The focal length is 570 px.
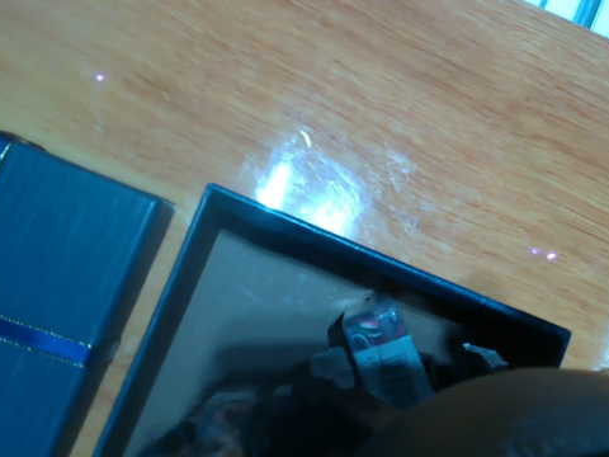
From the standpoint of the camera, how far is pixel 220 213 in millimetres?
248

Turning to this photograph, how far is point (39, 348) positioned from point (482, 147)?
8.96 inches

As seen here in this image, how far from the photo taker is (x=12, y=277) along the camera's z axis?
24.4 centimetres

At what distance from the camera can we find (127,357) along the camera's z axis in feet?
0.901

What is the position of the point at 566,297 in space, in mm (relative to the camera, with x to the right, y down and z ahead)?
(131, 34, 288)

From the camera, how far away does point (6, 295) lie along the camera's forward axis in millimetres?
243

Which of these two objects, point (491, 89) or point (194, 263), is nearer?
point (194, 263)

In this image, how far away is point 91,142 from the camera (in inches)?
11.18

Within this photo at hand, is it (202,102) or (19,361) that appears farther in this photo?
(202,102)

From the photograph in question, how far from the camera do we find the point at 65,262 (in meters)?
0.246

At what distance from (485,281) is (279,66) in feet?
0.490

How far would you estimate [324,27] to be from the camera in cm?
29.6

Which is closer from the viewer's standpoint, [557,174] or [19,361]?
[19,361]

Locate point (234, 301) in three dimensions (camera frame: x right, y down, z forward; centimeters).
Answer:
(-3.4, 3.5, 27.8)

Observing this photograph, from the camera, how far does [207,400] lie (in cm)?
27.1

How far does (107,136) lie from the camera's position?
0.285 metres

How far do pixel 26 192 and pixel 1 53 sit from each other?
86mm

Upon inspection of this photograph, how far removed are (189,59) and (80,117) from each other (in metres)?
0.061

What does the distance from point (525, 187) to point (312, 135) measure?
0.365 ft

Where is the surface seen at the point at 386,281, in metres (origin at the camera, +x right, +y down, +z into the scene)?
(0.038, 0.025, 0.267)

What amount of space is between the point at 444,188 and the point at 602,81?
100mm
